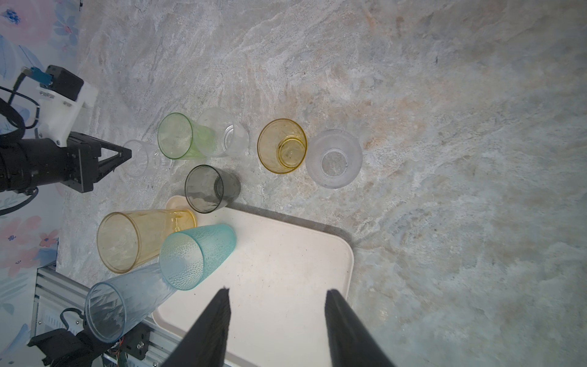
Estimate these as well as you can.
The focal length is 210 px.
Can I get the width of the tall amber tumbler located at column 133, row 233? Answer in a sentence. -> That'd be about 0.073 m.
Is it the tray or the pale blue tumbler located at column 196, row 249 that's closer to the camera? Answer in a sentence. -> Pretty sure it's the pale blue tumbler.
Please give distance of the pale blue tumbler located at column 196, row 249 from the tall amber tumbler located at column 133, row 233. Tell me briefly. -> Estimated: 0.095 m.
